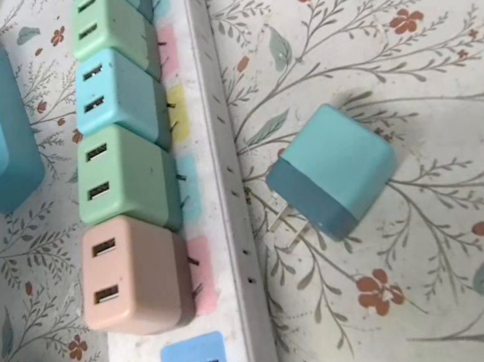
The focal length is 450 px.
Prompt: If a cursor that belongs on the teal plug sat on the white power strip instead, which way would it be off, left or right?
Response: Left

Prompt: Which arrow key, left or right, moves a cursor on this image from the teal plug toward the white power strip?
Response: Left

